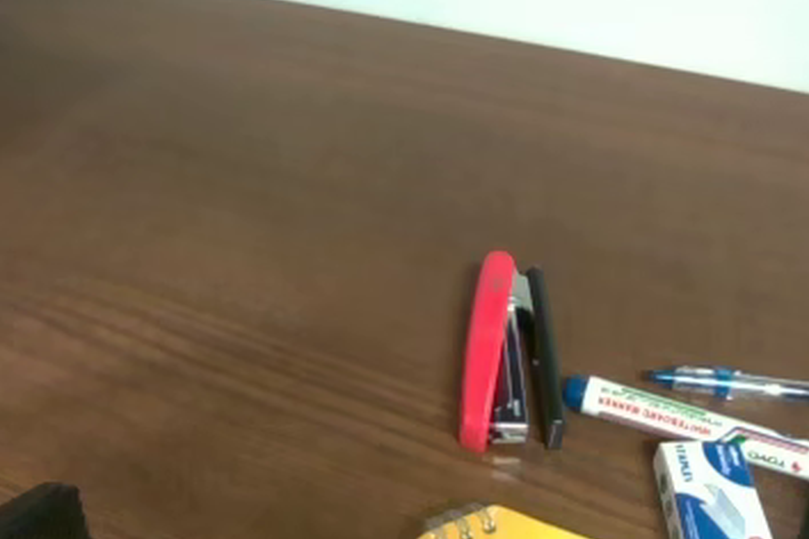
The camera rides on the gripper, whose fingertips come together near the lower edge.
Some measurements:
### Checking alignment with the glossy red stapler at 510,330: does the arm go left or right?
Relative to the end effector, the glossy red stapler at 510,330 falls on the right.

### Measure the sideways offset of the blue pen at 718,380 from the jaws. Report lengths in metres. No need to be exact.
Compared with the fingertips, the blue pen at 718,380 sits off to the side by 0.12m right.

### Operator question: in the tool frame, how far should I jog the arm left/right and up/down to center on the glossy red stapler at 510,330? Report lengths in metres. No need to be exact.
Aligning the claw with the glossy red stapler at 510,330 in the gripper's frame takes 0.03m right and 0.09m down.

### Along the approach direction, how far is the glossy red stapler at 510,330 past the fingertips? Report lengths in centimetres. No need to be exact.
The approach depth from the fingertips to the glossy red stapler at 510,330 is about 21cm.

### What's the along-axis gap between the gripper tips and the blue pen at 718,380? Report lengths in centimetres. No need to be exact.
Ignoring sideways offset, the blue pen at 718,380 is ahead of the fingertips along the tool axis by 20cm.

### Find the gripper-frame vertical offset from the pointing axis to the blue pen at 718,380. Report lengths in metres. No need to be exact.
For the arm to point straight at the blue pen at 718,380, its up/down shift in the gripper's frame is 0.11m down.

